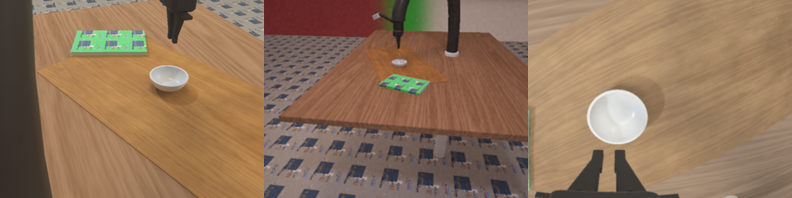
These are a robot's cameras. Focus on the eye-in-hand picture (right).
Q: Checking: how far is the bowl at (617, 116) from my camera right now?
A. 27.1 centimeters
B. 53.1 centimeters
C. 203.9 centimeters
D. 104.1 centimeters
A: A
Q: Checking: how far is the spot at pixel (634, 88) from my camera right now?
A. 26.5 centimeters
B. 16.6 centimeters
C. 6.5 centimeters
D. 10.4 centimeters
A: A
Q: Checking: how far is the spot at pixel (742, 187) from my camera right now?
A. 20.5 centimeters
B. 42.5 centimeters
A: B
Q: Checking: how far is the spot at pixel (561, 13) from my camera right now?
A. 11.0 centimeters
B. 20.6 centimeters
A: B
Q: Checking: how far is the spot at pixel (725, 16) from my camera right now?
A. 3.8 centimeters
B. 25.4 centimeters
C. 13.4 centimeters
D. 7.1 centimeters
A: B
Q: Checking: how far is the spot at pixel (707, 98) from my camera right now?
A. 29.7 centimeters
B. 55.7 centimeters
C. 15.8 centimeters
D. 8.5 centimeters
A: A
